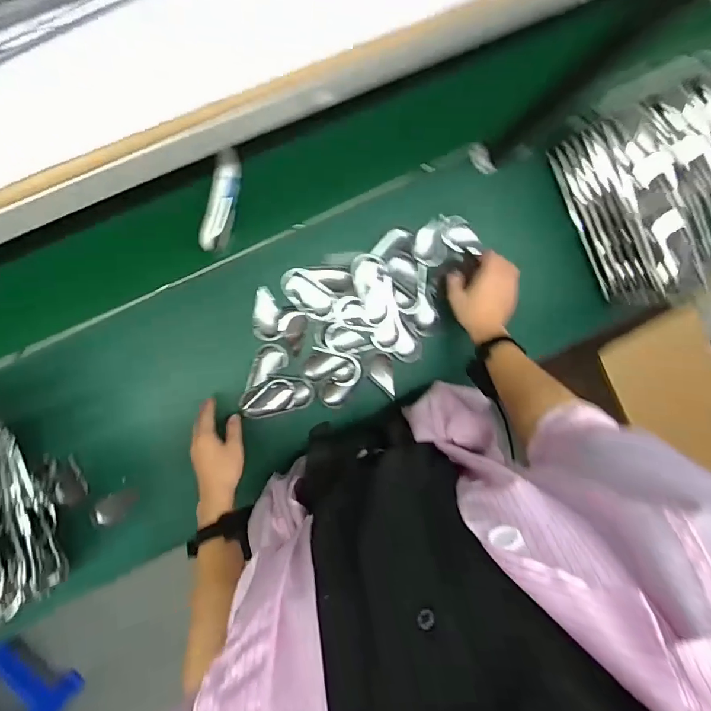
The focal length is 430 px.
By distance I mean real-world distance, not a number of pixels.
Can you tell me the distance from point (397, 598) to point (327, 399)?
510 mm

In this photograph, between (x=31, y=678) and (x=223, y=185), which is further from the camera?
(x=31, y=678)

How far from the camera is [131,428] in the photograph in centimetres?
77.8

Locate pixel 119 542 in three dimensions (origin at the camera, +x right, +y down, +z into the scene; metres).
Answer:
(-0.405, 0.321, 0.745)

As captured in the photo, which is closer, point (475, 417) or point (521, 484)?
point (521, 484)

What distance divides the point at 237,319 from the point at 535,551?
722mm

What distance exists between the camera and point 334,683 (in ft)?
0.74

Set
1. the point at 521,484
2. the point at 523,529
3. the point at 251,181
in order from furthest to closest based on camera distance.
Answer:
the point at 251,181
the point at 521,484
the point at 523,529

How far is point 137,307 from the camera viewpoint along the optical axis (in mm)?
783

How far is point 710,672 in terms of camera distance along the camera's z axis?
0.551 ft

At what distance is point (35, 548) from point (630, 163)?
1040mm

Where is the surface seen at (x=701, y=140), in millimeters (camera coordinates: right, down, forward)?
(589, -367, 738)

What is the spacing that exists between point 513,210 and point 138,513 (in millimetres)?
925

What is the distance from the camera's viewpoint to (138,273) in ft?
2.59

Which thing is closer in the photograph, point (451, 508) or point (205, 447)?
point (451, 508)

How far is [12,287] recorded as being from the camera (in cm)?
65.6

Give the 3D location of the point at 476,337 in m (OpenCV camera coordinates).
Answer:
(0.187, -0.028, 0.672)

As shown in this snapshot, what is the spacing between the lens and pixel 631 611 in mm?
191

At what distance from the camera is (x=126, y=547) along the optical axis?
0.75 metres

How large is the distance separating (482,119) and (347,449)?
20.71 inches

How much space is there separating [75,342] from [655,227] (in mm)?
1002

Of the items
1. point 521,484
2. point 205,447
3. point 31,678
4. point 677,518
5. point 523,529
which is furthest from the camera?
point 31,678

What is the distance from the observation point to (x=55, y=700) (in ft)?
4.18
